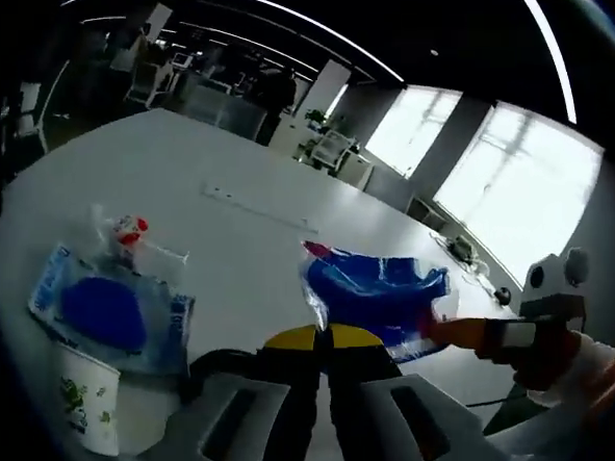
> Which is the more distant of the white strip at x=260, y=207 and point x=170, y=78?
Point x=170, y=78
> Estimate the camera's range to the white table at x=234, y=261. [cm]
Roughly 32.6 centimeters
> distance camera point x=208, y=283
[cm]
Roughly 26.8 centimeters
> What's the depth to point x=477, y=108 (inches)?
Roughly 78.4 inches
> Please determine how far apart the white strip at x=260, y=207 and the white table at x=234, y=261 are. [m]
Roughly 0.199 meters
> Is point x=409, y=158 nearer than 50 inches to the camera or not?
No
